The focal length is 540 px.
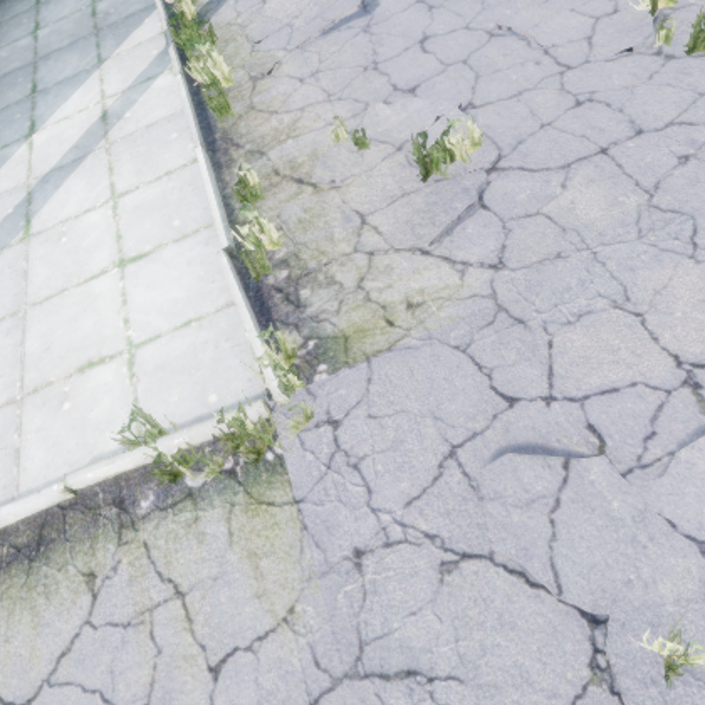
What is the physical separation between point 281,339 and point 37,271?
3.04 meters

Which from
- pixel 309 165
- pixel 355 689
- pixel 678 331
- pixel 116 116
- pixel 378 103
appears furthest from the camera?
pixel 116 116

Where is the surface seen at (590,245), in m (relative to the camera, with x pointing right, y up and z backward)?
(1.65, 0.75, -3.75)

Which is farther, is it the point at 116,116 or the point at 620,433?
the point at 116,116

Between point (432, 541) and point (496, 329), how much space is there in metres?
1.43

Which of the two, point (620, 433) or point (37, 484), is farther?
point (37, 484)

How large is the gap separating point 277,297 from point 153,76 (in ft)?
13.8

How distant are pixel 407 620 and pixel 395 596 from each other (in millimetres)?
127

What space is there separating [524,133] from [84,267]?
4.13 meters

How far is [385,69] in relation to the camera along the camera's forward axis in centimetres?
537

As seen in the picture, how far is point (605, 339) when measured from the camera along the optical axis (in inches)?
133

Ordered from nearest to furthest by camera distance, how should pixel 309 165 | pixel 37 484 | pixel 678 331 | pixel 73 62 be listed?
pixel 678 331 < pixel 37 484 < pixel 309 165 < pixel 73 62

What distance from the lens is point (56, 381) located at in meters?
4.35

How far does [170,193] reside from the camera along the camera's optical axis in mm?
5230

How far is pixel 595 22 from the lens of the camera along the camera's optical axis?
492 centimetres

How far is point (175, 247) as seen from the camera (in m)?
4.81

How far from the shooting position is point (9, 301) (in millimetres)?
5020

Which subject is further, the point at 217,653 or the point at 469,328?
the point at 469,328

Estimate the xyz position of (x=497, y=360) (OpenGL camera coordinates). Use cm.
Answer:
(93, -4, -350)

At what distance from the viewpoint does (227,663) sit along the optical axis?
9.84ft

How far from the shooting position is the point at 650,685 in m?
2.49

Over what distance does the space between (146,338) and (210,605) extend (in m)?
2.16

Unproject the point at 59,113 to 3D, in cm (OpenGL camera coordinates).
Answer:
(-373, 305, -663)
